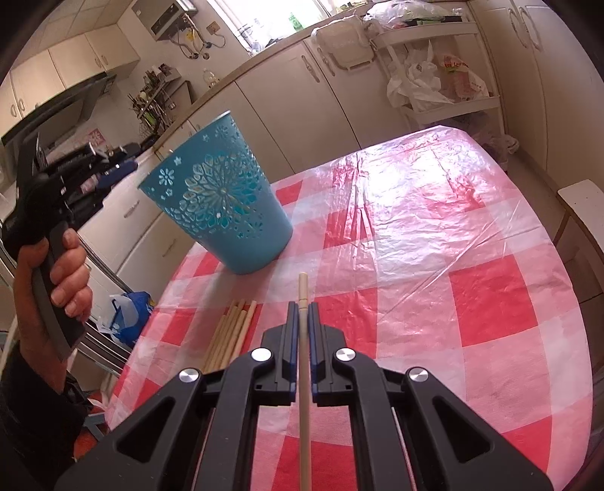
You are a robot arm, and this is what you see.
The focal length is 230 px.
Question: Check whether the blue bag at pixel x=128, y=313 lies at a greater depth than point x=173, y=180. True or false?
Answer: true

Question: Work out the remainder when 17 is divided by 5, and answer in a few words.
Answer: The remainder is 2.

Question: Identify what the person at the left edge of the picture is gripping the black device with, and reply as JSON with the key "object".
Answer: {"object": "hand"}

Question: Range to the red-and-white checked table at pixel x=434, y=245? Use centimeters. Tell me briefly.
Answer: Roughly 16.4cm from the viewpoint.

Question: Is point x=244, y=262 more than 50cm from where the picture was taken? True or false?
Answer: false

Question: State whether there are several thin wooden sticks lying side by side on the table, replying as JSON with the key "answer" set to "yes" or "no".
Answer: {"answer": "yes"}

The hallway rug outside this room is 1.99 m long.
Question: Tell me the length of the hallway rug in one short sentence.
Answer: The hallway rug is 1.99 m long.

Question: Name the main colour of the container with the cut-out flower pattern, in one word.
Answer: Blue

